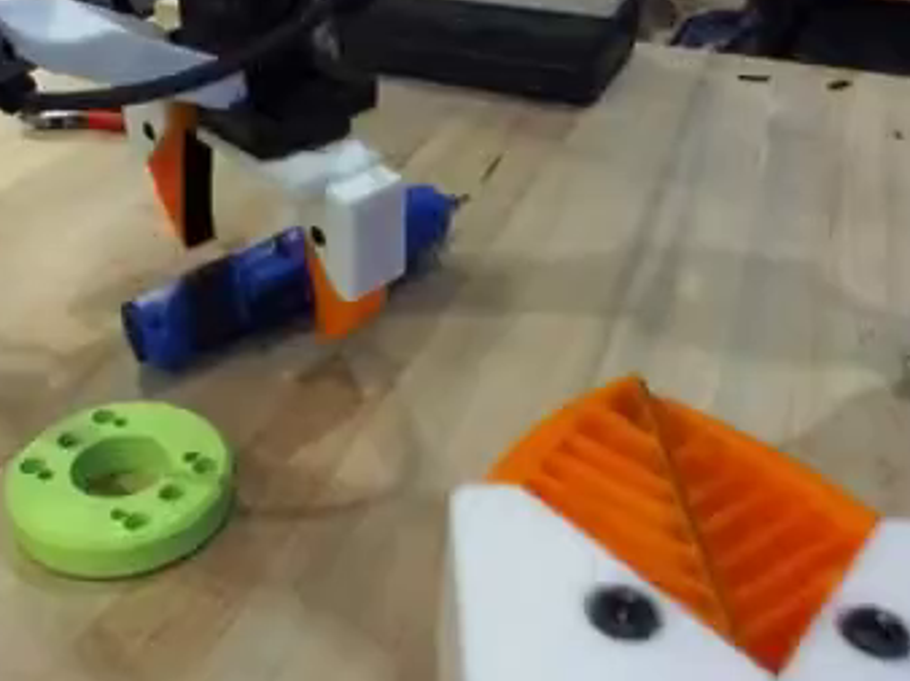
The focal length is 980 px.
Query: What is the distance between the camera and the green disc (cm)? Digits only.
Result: 41.2
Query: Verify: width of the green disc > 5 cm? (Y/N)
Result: Y.
